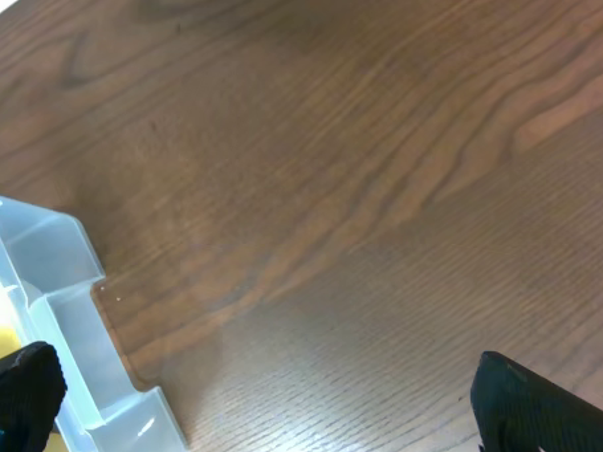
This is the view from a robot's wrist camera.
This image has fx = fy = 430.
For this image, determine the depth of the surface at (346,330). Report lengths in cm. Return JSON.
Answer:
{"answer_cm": 34.2}
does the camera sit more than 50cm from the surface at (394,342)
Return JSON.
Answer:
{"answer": false}
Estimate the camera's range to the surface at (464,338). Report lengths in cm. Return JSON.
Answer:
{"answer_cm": 33.7}
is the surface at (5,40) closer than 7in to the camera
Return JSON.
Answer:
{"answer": false}
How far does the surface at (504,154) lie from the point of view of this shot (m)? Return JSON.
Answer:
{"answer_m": 0.339}
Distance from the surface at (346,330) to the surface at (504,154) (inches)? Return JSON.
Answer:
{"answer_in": 7.1}
